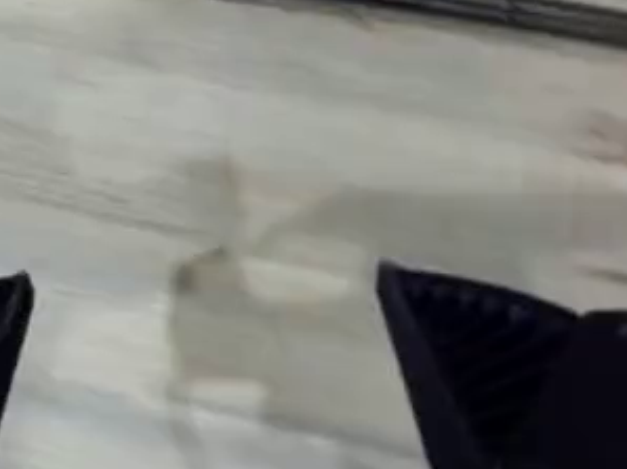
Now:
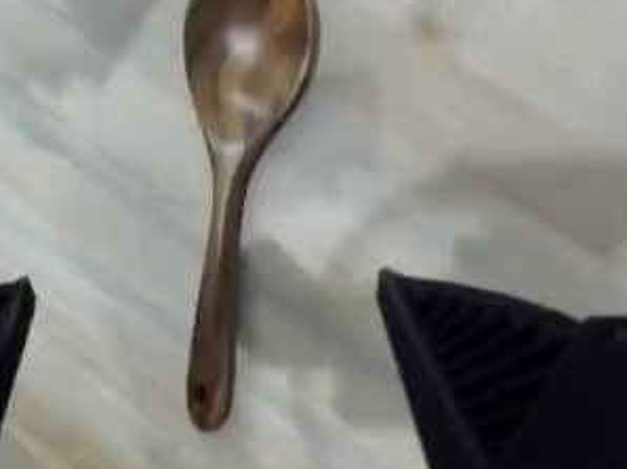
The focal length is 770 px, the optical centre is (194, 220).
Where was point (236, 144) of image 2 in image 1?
out of view
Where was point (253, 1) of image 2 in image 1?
out of view
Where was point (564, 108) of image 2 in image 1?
[47, 115]
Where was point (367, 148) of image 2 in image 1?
out of view
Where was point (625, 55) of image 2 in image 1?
[74, 61]
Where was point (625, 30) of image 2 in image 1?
[66, 43]
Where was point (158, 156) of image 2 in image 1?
out of view
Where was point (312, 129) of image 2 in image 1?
out of view
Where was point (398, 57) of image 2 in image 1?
out of view
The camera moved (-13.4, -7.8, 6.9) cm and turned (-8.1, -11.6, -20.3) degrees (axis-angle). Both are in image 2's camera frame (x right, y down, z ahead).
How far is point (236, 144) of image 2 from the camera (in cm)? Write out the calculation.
In image 1: out of view, so can't triangulate
Estimated depth ≈ 39.4 cm
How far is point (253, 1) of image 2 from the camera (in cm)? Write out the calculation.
In image 1: out of view, so can't triangulate
Estimated depth ≈ 38.7 cm
